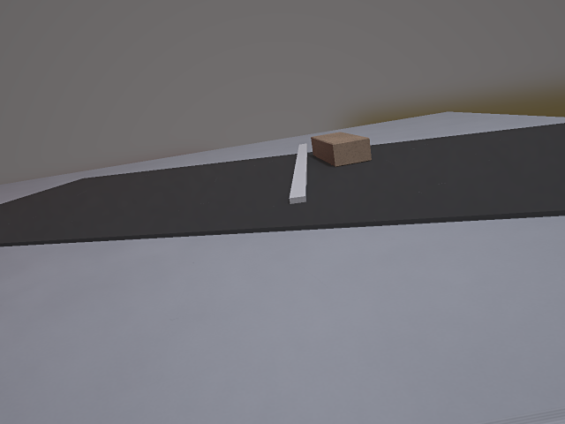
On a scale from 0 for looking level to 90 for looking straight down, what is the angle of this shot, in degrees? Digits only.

16

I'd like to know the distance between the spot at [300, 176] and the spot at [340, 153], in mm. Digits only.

51

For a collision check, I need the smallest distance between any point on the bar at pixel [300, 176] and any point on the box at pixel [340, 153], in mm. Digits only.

6

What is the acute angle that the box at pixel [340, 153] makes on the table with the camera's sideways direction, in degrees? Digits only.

81

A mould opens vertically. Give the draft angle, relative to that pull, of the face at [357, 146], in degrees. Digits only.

0

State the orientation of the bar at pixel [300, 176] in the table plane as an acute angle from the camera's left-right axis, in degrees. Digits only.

86

